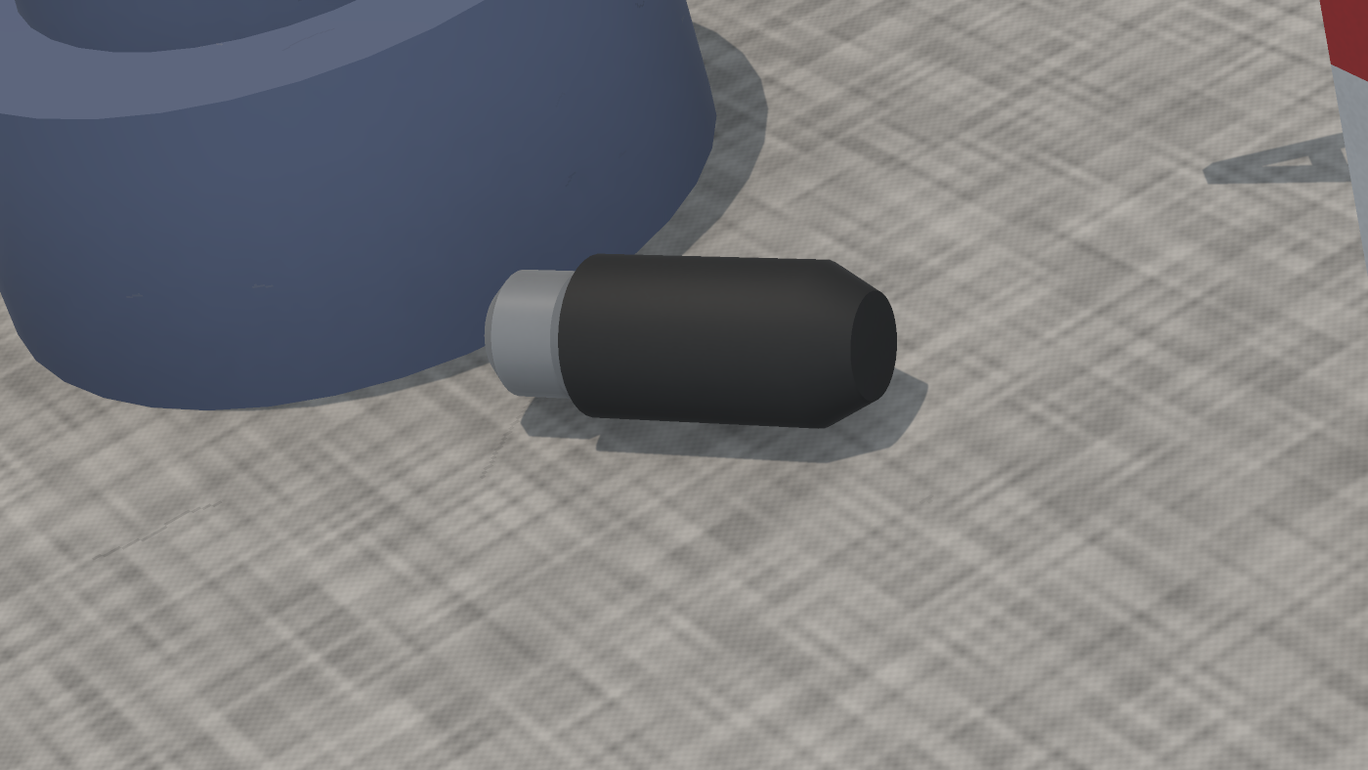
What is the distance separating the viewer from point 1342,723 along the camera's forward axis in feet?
1.324

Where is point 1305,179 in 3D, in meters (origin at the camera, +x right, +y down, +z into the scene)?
(0.084, -0.028, 0.497)

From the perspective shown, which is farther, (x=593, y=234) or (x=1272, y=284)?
(x=593, y=234)

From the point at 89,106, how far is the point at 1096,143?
140 millimetres

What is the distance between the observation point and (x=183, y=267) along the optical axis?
1.653ft

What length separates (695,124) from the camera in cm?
53.8

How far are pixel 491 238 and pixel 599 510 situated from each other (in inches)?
2.04

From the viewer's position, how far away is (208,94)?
0.490 meters

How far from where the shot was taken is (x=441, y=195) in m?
0.501

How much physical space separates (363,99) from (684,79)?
62 mm

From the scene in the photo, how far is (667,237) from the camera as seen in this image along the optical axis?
1.726 ft

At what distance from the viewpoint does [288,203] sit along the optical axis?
0.496m

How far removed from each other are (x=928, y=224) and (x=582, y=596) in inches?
3.37

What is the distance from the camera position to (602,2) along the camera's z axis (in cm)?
51.0

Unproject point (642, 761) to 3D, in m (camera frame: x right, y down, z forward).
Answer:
(-0.005, 0.044, 0.428)

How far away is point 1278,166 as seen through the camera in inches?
19.74

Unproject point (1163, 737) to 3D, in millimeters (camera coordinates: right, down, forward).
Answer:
(53, 39, 409)

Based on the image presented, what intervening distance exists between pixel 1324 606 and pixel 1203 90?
0.122 meters

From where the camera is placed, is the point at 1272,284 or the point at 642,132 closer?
the point at 1272,284

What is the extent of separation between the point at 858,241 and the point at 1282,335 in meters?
0.069
